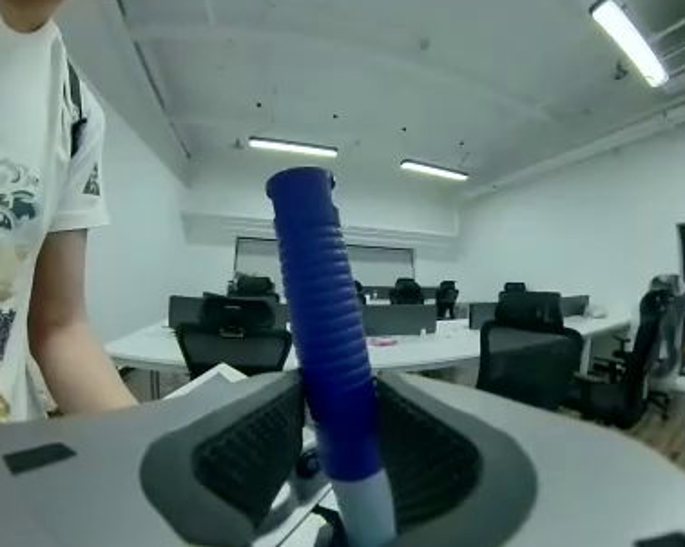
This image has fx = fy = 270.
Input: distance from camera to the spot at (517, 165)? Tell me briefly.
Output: 4.0 metres.
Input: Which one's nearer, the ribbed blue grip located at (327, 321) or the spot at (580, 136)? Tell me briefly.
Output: The ribbed blue grip located at (327, 321).
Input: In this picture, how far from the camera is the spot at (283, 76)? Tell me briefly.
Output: Its depth is about 2.9 metres.
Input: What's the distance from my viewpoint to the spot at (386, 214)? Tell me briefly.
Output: Looks like 5.2 metres.
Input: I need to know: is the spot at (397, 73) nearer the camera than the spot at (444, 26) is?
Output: no
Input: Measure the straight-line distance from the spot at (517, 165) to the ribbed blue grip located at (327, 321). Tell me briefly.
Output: They're about 5.3 metres apart.
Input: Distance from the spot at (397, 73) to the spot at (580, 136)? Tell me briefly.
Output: I'd say 2.8 metres.
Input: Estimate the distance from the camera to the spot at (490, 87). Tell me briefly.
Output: Somewhere near 2.8 metres.
